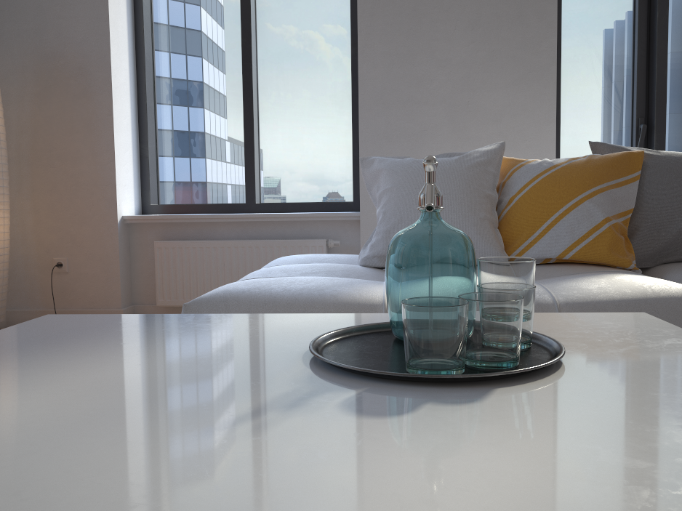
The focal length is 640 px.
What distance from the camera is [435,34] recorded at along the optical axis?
3.27 metres

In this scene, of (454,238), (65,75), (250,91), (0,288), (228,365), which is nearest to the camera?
(228,365)

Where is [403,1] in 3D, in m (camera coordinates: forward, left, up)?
(3.26, -0.32, 1.29)

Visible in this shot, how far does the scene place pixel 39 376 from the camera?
30.2 inches

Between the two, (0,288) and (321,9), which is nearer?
(0,288)

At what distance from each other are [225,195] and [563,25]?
219cm

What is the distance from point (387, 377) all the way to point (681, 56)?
12.1ft

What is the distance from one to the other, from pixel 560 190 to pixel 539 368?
1.50 m

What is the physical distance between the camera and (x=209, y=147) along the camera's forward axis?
387cm

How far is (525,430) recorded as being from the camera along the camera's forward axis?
0.56 m

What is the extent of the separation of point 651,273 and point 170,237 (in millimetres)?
2485

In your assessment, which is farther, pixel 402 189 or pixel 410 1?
pixel 410 1

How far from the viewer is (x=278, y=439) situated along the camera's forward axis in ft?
1.79

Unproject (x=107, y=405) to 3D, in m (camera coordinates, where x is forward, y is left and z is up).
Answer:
(0.65, 0.23, -0.15)

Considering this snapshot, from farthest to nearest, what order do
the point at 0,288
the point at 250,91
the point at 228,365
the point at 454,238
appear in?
1. the point at 250,91
2. the point at 0,288
3. the point at 454,238
4. the point at 228,365

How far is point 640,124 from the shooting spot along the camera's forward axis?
11.8 ft

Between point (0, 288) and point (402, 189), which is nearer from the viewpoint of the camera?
point (402, 189)

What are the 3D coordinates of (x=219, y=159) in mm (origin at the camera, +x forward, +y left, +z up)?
(3869, 729, 575)

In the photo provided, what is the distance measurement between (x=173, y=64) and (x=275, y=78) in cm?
62

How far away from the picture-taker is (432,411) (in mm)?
610

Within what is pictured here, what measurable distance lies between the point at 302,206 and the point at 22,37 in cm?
173

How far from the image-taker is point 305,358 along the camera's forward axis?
2.72 feet

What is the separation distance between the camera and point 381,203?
2293 millimetres
